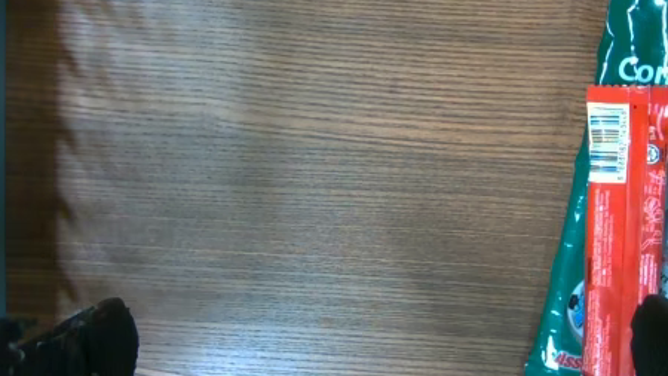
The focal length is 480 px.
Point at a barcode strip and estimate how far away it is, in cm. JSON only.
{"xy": [609, 115], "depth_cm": 19.3}
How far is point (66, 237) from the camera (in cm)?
23.8
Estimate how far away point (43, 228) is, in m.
0.239
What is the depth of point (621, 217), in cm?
19.2
